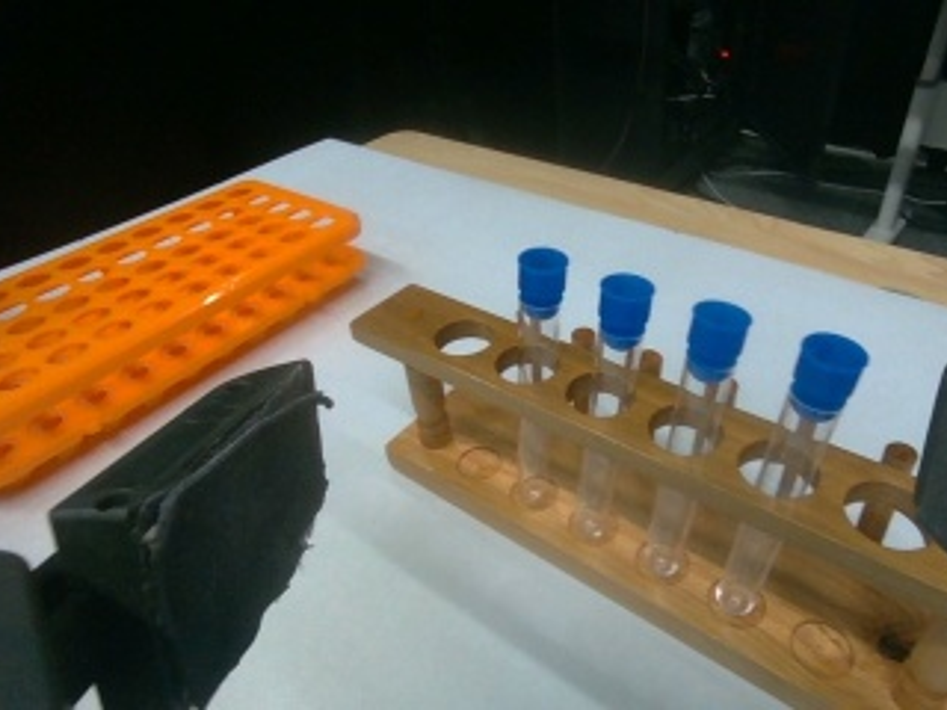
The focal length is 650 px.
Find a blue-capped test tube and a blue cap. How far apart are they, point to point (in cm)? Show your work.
Blue-capped test tube: at (720, 318), depth ≈ 17.5 cm
Blue cap: at (625, 303), depth ≈ 18.5 cm
Gap across the image ≈ 2.5 cm
Depth gap = 18.5 − 17.5 = 1.0 cm
Distance = √(gap across the image² + depth gap²) = √(2.5² + 1.0²) = 2.7 cm
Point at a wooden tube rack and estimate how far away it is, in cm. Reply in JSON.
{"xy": [827, 655], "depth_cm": 21.1}
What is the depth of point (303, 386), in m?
0.082
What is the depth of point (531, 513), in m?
0.263
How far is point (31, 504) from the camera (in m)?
0.297
